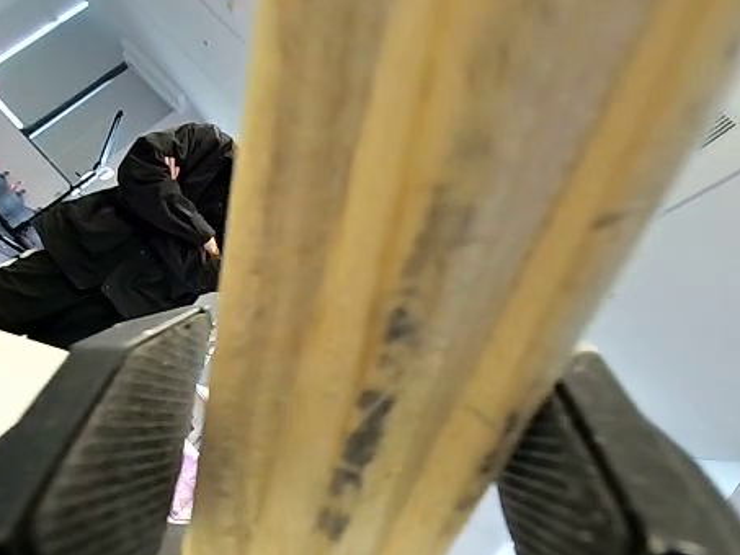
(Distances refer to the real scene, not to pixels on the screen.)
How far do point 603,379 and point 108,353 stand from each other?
0.228 feet

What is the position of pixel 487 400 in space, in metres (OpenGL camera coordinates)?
(0.015, -0.016, -0.065)

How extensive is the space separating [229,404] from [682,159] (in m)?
0.062

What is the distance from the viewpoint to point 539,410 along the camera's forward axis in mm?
68

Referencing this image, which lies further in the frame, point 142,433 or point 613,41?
point 142,433

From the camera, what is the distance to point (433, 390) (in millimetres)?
63

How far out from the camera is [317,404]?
0.205 feet

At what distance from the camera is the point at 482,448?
68mm

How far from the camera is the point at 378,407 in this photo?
0.061m

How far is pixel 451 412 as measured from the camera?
65 millimetres

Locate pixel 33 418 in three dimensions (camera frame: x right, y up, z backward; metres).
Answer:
(-0.041, -0.017, -0.059)

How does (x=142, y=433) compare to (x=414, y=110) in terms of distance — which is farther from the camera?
(x=142, y=433)

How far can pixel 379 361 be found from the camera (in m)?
0.060

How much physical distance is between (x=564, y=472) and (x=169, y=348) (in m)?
0.063

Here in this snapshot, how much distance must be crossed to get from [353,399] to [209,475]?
2.8 centimetres

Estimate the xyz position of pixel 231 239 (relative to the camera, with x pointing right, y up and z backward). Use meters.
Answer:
(-0.018, 0.005, -0.062)

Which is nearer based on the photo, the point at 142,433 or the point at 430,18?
the point at 430,18

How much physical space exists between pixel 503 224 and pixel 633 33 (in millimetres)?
20

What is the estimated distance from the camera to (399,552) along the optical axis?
7.5 cm

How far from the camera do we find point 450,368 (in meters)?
0.062
